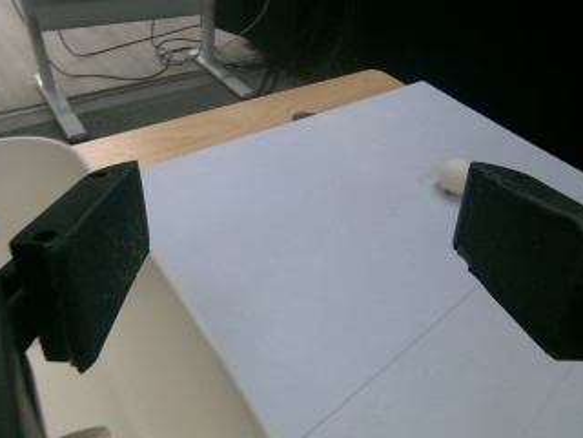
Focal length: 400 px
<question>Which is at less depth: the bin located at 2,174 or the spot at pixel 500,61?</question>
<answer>The bin located at 2,174</answer>
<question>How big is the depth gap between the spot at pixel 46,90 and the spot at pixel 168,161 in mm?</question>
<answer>Around 1179 mm</answer>
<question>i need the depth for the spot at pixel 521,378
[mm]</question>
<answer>Around 314 mm</answer>
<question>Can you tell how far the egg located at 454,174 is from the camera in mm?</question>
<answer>Around 453 mm</answer>
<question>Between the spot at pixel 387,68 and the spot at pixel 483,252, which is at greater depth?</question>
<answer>The spot at pixel 387,68</answer>
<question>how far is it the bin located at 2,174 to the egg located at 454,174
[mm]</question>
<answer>Around 421 mm</answer>
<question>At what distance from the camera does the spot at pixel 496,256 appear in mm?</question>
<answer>Around 93 mm</answer>
